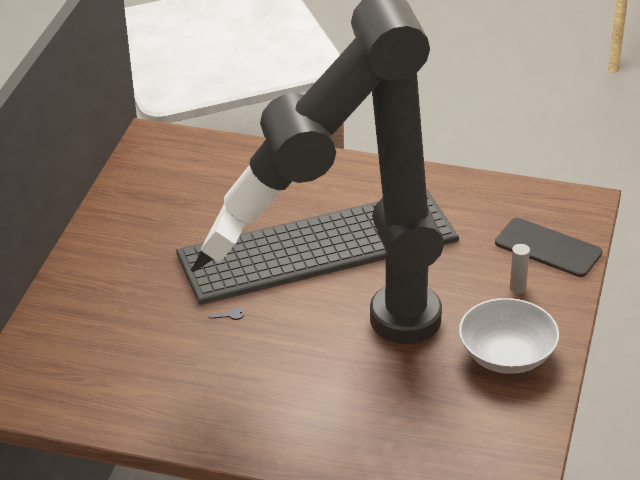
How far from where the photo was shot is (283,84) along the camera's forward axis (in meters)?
3.20

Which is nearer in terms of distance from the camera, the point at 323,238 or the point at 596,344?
the point at 323,238

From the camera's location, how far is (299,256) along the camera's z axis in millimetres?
2501

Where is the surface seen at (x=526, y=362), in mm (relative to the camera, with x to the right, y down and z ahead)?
(303, 180, 2326)

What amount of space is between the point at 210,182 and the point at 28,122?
15.76 inches

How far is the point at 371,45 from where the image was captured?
6.628ft

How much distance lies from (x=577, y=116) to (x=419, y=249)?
1.73m

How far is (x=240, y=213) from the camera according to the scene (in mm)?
2139

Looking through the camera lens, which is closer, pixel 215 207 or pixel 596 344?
pixel 215 207

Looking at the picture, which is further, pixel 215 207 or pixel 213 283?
pixel 215 207

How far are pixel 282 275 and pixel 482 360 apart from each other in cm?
37.2

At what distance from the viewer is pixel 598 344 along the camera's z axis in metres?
3.26

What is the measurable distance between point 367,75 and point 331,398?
1.645 feet

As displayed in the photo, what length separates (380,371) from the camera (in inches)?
91.49

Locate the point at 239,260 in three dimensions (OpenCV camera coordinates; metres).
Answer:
(-0.127, 0.032, 2.497)

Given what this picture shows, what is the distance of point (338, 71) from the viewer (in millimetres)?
2053

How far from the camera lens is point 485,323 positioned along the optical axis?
7.773 ft
